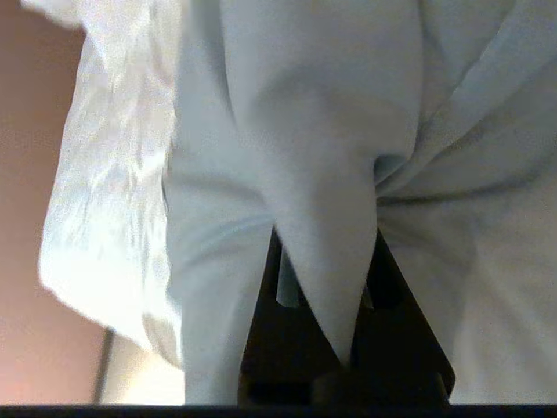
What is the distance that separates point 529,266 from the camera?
0.643ft

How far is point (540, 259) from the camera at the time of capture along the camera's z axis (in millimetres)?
192

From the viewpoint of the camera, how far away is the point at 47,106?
1.919 metres

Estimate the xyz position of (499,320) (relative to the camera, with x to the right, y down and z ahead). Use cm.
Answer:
(12.3, 6.2, 20.1)

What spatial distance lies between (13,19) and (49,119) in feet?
1.567

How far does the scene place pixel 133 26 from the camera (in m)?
0.873

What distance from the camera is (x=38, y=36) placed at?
1.895 m

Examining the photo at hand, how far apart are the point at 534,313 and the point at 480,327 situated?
29mm

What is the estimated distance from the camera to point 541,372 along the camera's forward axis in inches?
7.14

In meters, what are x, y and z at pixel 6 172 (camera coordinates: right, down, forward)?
(-1.282, -0.171, 1.810)

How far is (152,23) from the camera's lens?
83.7 cm

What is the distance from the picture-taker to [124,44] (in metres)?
0.929
